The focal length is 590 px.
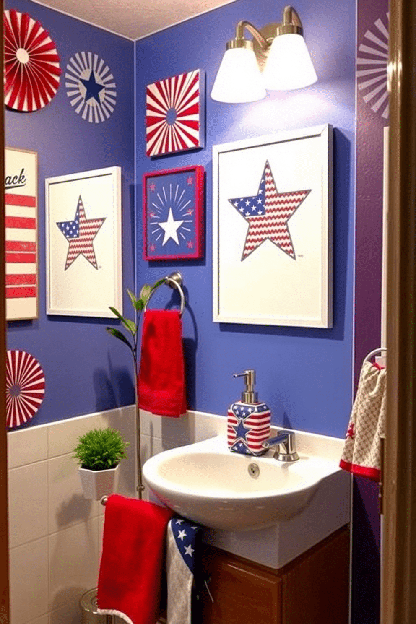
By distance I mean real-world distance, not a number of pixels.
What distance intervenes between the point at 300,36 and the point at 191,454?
129 cm

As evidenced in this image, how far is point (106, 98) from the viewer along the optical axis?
2242mm

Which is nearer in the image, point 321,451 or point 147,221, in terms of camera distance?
point 321,451

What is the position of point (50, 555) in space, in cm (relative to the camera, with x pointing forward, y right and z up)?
(208, -55, -85)

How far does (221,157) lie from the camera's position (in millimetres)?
2029

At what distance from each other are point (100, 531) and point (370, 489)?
1071 mm

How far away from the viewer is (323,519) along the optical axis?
1663mm

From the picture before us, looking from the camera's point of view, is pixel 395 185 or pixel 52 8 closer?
pixel 395 185

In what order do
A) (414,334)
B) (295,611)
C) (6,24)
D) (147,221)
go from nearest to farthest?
(414,334)
(295,611)
(6,24)
(147,221)

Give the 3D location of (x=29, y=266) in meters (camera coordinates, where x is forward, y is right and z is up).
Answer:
(2.05, -0.62, 0.16)

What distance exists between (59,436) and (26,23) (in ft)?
4.62

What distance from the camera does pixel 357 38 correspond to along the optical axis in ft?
5.62

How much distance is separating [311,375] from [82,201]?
1.05 m

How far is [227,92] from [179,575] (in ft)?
4.68

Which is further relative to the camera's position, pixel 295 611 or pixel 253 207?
pixel 253 207

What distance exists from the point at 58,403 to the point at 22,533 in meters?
0.44

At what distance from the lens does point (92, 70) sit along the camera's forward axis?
2.19 m

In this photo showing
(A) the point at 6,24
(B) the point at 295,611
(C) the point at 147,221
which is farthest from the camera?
(C) the point at 147,221

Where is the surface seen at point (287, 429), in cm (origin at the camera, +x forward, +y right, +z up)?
(190, 25, -38)

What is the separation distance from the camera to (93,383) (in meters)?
2.23

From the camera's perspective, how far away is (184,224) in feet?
7.09

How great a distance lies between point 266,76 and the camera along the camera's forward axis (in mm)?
1816

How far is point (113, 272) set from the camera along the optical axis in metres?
2.27
